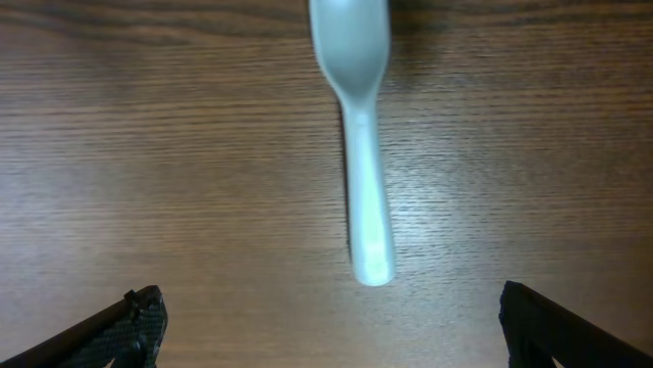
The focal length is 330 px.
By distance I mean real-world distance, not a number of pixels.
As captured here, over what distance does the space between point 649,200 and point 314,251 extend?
0.16 m

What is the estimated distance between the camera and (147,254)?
0.17m

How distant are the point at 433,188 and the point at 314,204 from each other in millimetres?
55

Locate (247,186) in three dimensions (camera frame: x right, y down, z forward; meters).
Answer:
(-0.034, 0.002, 0.150)

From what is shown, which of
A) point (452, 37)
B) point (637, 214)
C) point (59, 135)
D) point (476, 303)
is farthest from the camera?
point (476, 303)

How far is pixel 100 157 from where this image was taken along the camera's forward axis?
14.2cm

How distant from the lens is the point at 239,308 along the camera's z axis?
19.7 centimetres

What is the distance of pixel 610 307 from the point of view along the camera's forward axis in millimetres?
196

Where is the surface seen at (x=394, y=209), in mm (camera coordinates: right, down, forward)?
(33, 12, 157)

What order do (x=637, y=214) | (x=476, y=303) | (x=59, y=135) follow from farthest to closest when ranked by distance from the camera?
(x=476, y=303), (x=637, y=214), (x=59, y=135)

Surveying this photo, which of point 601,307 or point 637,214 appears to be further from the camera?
point 601,307

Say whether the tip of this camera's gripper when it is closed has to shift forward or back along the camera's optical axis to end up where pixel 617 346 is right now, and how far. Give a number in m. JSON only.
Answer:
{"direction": "back", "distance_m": 0.033}

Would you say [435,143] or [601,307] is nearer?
[435,143]

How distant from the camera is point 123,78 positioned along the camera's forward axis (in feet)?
0.41

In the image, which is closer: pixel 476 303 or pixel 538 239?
pixel 538 239

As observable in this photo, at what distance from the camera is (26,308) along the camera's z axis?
0.20 metres

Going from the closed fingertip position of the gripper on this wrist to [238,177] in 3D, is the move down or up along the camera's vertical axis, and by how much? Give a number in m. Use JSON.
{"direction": "up", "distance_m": 0.037}

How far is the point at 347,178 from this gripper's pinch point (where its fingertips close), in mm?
64

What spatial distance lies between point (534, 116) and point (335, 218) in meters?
0.09

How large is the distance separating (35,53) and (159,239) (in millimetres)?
92

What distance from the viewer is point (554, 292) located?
18.9 cm

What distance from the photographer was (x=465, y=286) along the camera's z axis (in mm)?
187

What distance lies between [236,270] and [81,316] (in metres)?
0.11

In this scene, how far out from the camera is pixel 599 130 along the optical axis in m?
0.14

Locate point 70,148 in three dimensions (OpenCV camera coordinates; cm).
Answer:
(-10.7, -1.4, 13.9)

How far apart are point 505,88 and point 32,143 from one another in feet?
0.64

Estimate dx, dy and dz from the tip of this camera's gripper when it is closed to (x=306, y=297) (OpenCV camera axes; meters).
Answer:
(-0.010, 0.032, 0.097)
